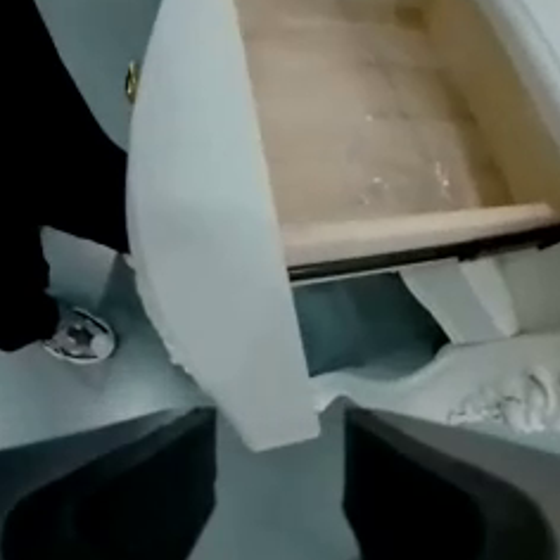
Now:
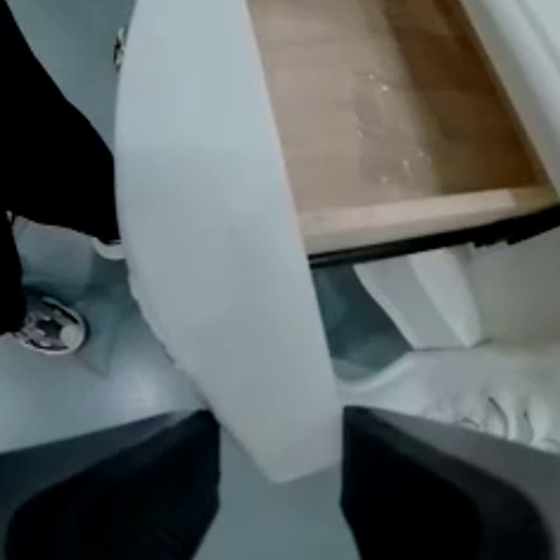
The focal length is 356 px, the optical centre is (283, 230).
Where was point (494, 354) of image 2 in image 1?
[533, 341]
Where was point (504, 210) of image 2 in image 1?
[547, 217]
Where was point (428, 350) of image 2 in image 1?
[468, 344]
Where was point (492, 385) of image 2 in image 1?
[532, 366]
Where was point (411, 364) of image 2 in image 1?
[452, 357]
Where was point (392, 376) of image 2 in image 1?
[434, 369]
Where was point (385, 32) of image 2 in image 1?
[432, 70]
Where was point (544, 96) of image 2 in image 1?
out of view
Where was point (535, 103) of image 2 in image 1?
out of view
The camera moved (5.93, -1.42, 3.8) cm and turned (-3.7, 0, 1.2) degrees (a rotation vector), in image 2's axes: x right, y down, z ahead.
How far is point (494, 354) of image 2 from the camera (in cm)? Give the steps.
In image 1: (533, 341)
Lens distortion: too large to triangulate
Estimated depth ≈ 20.3 cm
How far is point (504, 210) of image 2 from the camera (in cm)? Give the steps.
In image 1: (547, 217)
Lens distortion: too large to triangulate
Estimated depth ≈ 15.5 cm
